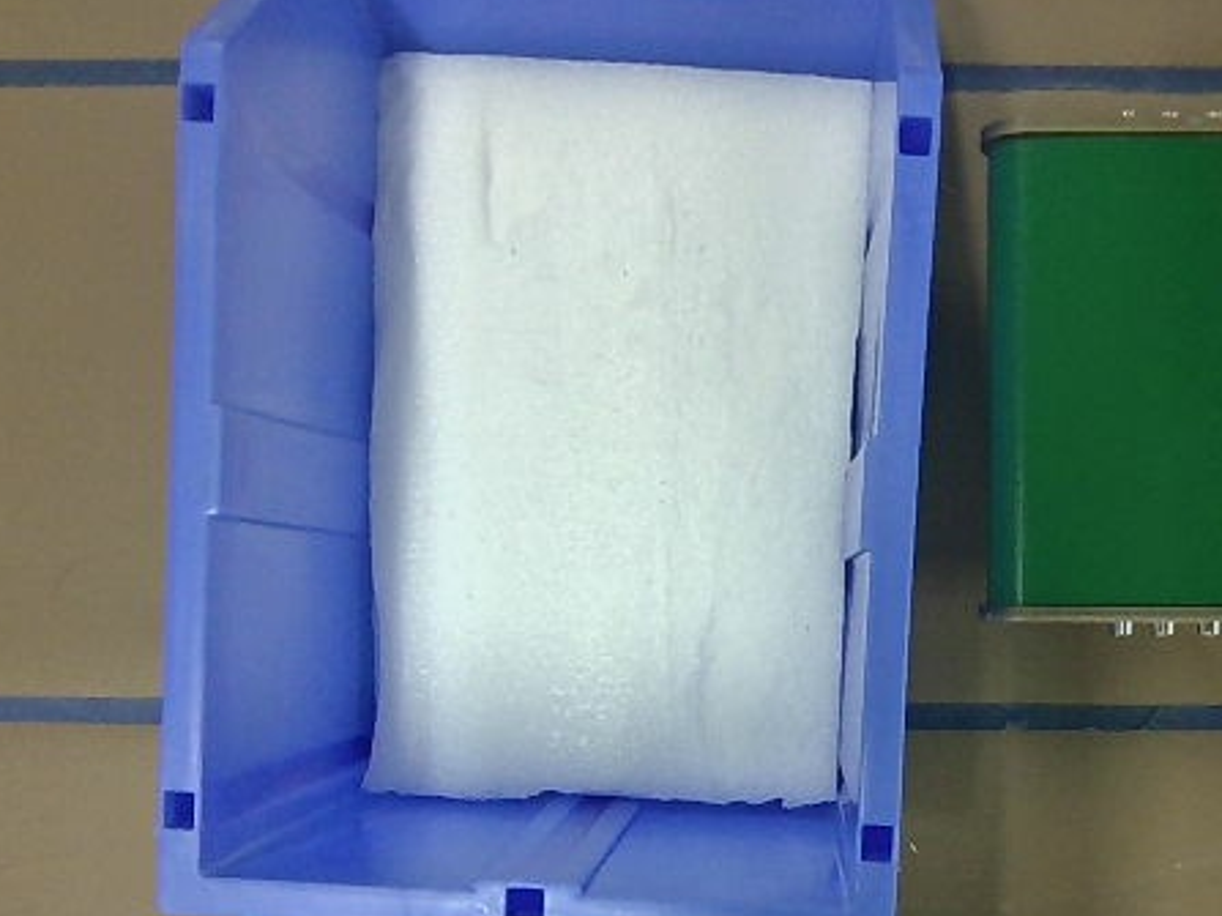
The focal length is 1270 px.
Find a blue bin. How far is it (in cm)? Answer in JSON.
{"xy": [274, 832], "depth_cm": 38.3}
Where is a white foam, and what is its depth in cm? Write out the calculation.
Position in the image: (619, 250)
Endpoints: (597, 791), (626, 67)
Size in pixels = sqrt((626 - 597)^2 + (791 - 67)^2) = 725 px
True size: about 25.3 cm
Depth = focal length * true size / size in pixels = 1270 * 25.3 / 725 = 44.3 cm
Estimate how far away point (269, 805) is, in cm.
38.4
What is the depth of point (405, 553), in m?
0.444
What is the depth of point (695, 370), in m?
0.443
